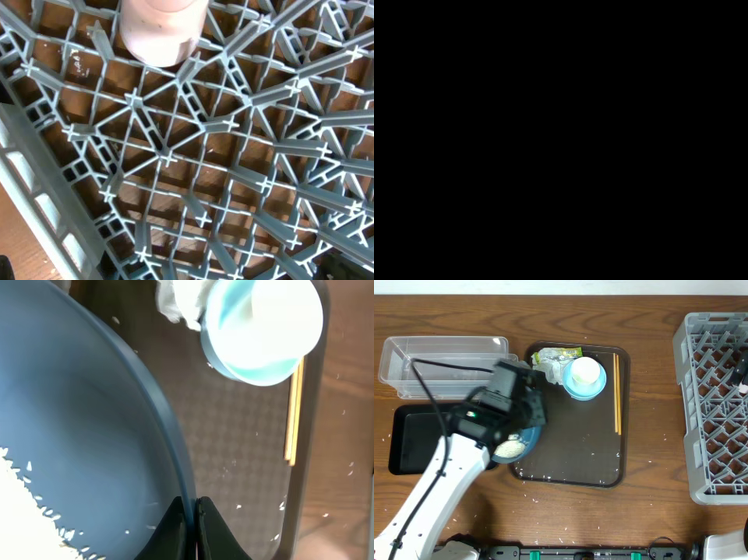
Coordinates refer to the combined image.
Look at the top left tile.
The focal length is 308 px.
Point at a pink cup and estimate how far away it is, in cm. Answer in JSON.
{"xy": [161, 28], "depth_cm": 20.8}
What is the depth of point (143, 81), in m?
0.30
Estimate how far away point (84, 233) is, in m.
0.28
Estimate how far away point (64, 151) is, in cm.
30.7
